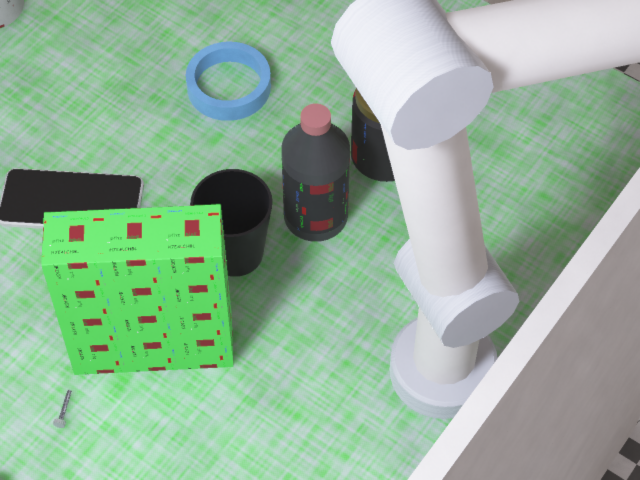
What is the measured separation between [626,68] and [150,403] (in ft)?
4.90

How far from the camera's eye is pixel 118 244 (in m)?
1.32

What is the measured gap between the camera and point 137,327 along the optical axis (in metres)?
1.41

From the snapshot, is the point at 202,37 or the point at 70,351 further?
the point at 202,37

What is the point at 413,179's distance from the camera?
3.653ft

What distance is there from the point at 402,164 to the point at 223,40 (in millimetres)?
671

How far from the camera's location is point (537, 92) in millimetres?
1683

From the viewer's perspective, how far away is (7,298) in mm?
1534

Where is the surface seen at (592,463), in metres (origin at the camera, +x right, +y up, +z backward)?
(0.371, -0.304, -1.997)

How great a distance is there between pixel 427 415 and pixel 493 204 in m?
0.27

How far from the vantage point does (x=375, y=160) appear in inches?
62.14

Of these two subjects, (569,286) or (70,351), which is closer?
(569,286)

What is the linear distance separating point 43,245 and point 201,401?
0.25m

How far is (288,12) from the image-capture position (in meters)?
1.75

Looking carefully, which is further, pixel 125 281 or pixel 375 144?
pixel 375 144

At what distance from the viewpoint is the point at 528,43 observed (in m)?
1.02

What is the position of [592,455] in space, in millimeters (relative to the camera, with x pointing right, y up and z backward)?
(360, -285, -1938)

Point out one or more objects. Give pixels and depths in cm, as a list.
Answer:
- box (140,288): 135.0 cm
